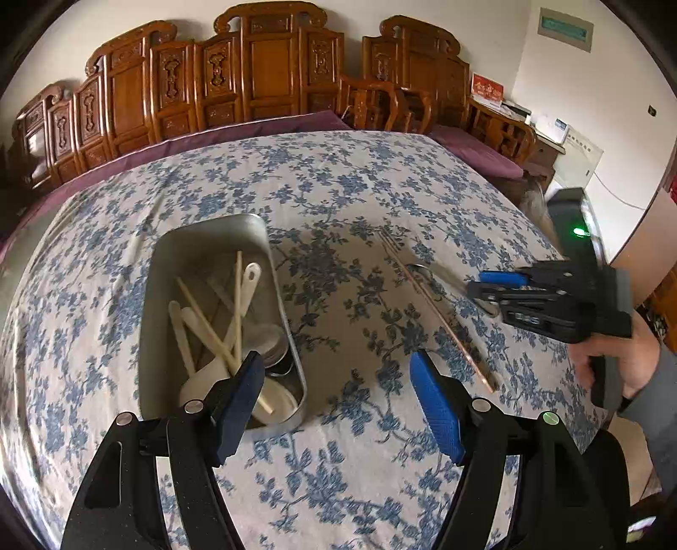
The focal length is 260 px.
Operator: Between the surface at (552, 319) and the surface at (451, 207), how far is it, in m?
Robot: 0.306m
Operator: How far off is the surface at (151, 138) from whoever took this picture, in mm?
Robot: 828mm
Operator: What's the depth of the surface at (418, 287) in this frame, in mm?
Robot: 281mm
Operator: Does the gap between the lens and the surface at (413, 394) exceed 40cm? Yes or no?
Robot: no
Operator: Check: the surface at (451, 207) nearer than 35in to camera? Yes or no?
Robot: yes
